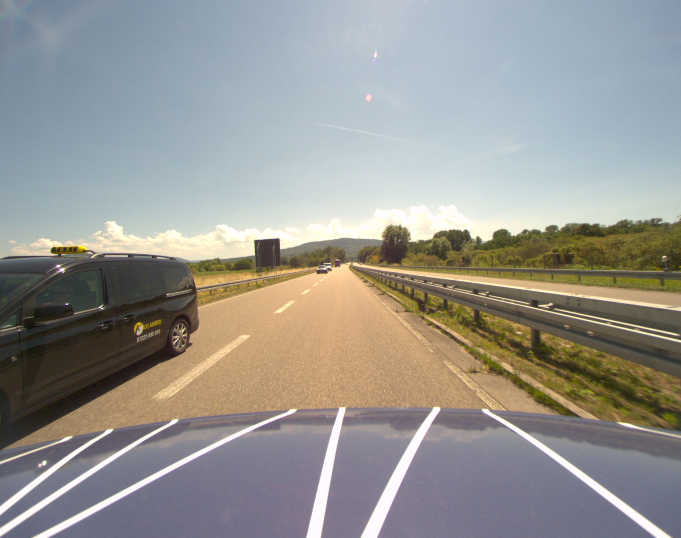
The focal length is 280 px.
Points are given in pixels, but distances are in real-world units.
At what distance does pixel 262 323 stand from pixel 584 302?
35.3 feet

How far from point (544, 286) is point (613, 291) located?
3.15m

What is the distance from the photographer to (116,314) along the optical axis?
3.84 m

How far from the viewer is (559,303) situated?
9.45 metres

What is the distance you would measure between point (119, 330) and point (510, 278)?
75.6 ft

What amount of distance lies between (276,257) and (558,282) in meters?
28.5

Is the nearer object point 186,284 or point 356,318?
point 186,284

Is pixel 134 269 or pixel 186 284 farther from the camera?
pixel 186 284

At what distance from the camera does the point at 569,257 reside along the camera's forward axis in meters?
26.6

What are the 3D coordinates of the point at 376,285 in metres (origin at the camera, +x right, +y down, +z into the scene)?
(2.28, 1.06, 17.33)

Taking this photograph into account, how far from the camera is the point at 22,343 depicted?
8.98 ft

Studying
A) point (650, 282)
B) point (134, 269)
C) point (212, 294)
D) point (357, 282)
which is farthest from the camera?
point (357, 282)

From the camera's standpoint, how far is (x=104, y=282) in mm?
3689

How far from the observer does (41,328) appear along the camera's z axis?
2.86 meters

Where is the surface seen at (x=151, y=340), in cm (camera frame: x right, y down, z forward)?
(-293, 111, 435)

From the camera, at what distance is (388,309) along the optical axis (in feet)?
32.3

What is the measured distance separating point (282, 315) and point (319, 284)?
13676mm

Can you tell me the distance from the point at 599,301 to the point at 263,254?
106 feet

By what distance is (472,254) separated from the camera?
54.9 metres

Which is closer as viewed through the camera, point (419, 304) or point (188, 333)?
point (188, 333)

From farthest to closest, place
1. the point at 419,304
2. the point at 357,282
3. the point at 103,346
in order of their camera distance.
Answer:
the point at 357,282 > the point at 419,304 > the point at 103,346

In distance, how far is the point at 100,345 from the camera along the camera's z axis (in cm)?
349

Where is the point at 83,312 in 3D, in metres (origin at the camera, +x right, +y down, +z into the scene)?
(-3.36, 0.57, 3.67)
